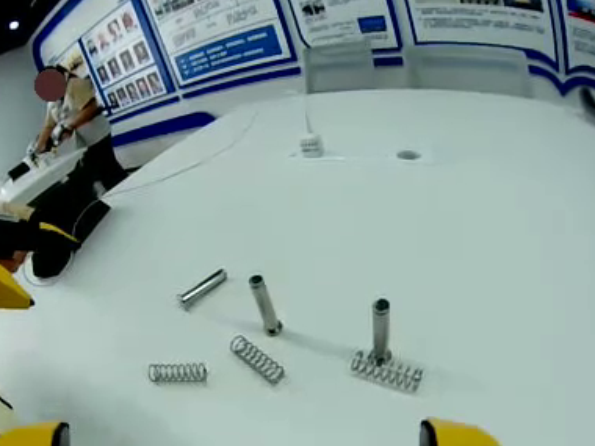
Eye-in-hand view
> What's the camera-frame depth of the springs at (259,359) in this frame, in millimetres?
240 millimetres.
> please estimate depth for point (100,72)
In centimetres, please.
293.2 centimetres.
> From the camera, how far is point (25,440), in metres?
0.056 metres.
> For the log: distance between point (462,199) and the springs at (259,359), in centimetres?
31.8 centimetres.
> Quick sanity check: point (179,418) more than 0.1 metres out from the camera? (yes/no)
Yes.
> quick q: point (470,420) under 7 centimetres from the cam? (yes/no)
No.
